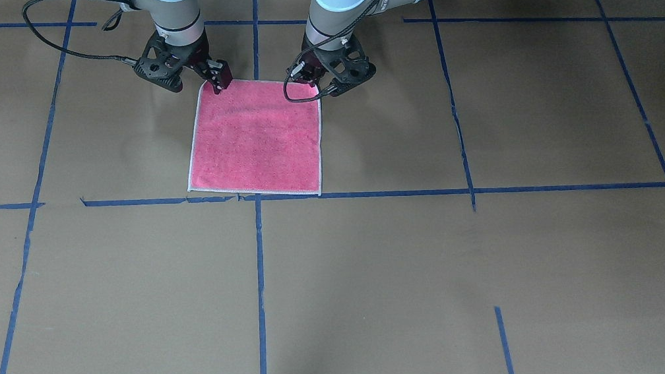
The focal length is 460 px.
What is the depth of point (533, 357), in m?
0.745
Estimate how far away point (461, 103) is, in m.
0.931
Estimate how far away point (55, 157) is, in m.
0.847
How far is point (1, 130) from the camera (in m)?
0.867
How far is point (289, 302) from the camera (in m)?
0.759
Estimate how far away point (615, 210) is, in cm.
84.9
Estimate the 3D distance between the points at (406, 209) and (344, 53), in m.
0.315
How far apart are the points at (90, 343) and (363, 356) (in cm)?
43.4
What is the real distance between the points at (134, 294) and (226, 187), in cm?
23.6
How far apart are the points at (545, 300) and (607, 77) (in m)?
0.509
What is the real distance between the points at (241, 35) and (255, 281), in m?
0.509
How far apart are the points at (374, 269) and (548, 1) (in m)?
0.759
